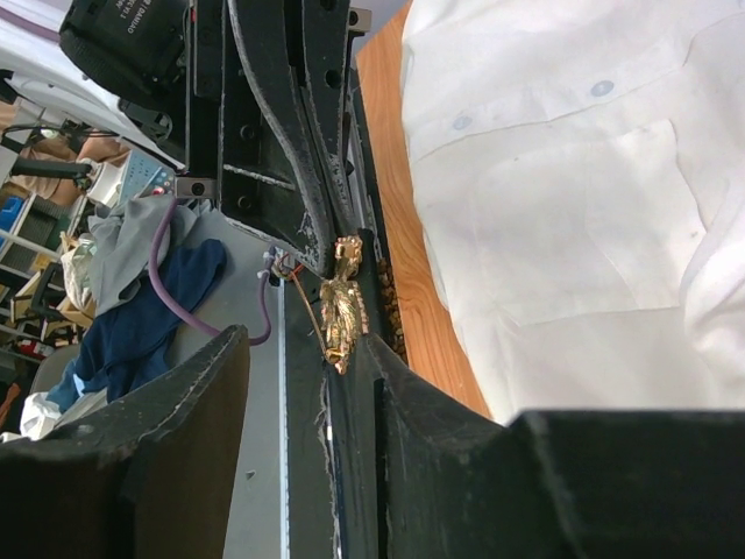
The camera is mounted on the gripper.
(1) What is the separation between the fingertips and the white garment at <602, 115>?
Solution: Around 256 mm.
